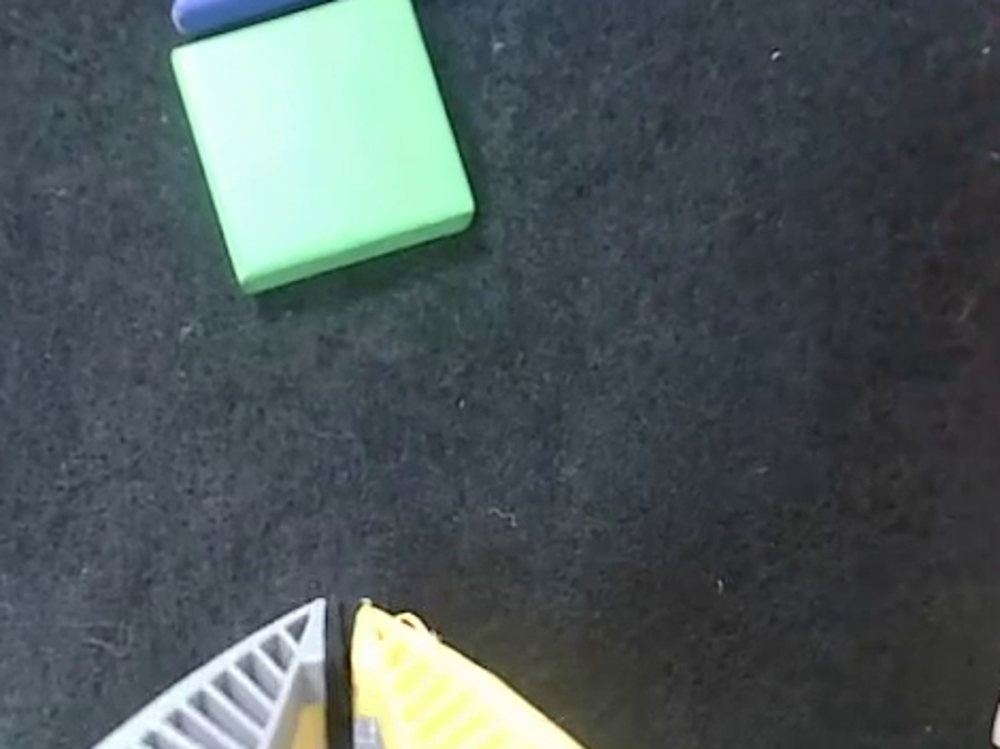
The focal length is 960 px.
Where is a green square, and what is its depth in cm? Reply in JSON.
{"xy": [322, 135], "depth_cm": 14.9}
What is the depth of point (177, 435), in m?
0.159
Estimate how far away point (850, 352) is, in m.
0.155
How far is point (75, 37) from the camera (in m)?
0.165
